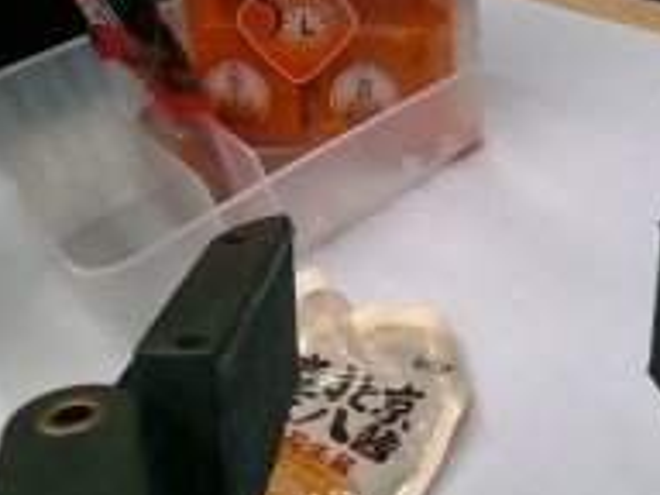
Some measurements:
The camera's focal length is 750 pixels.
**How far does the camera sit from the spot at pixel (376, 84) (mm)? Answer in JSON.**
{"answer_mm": 378}

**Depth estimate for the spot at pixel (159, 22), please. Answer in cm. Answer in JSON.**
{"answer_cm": 29.5}

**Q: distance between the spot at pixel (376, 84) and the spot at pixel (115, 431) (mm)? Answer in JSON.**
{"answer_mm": 330}

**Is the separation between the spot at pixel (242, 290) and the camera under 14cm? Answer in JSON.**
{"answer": true}

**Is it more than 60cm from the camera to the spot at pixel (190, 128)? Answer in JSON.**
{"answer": false}

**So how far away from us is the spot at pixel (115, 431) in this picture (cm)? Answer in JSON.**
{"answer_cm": 6.6}

